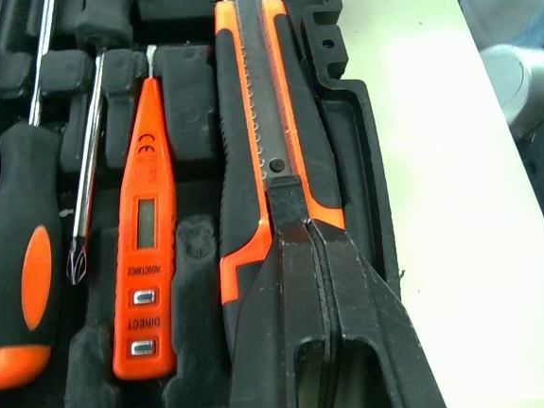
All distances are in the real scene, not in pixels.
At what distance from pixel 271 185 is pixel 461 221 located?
8.3 cm

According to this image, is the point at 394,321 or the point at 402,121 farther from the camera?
the point at 402,121

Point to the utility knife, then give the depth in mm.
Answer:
[259, 155], 121 mm

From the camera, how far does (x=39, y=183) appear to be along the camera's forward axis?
12.4 centimetres

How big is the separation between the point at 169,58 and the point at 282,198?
0.077 meters

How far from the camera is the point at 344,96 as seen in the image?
13.8cm

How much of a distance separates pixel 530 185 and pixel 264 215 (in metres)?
0.120

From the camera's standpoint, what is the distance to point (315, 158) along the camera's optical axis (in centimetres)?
12.0

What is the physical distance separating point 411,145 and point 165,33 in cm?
11.9

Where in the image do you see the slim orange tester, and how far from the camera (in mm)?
[143,241], 116 mm

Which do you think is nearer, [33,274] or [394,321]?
[394,321]

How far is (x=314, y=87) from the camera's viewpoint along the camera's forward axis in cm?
14.0

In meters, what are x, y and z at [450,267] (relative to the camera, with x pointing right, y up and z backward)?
(0.067, -0.024, -0.139)

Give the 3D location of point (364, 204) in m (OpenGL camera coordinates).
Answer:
(0.030, 0.000, -0.121)

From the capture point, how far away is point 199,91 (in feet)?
0.458

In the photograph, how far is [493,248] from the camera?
0.143 m

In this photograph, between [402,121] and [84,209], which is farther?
[402,121]

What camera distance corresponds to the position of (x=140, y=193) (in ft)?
0.401

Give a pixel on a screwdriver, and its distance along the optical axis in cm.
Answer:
(17, 259), 11.0 cm

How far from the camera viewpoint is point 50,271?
11.4cm
